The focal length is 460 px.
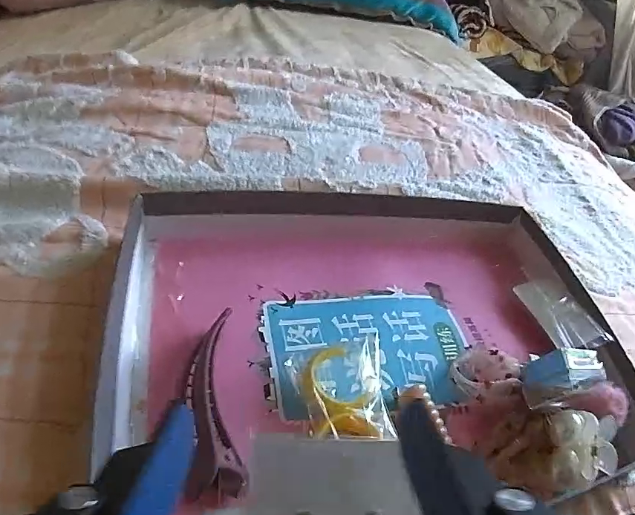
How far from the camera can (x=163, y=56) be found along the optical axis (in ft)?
1.952

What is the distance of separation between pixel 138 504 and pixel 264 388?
16.3 cm

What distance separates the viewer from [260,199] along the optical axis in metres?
0.307

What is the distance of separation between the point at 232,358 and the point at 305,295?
0.067 m

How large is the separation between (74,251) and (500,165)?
45.7 cm

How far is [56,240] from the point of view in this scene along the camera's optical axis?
11.19 inches

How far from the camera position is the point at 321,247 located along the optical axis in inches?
12.65

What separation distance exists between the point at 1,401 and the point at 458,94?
26.37 inches

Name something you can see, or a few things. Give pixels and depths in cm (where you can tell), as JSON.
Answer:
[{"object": "grey card", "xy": [331, 488], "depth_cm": 15.3}, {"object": "teal booklet", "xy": [419, 332], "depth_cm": 27.4}, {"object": "dark purple hair clip", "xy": [213, 413], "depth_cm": 18.6}, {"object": "pink floor", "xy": [208, 275], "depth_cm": 28.4}, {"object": "clear bag", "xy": [342, 399]}]

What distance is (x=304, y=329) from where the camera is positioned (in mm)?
264

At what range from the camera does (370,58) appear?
2.471ft

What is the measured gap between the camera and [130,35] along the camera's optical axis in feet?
2.306

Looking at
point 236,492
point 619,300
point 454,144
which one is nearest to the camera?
point 236,492

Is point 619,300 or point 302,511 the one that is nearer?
point 302,511

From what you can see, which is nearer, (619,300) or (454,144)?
(619,300)

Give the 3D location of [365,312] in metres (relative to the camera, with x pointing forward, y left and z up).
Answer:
(0.279, -0.030, -0.034)

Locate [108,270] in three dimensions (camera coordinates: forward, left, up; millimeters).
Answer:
(272, 134, -6)

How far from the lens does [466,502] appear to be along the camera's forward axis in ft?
0.238
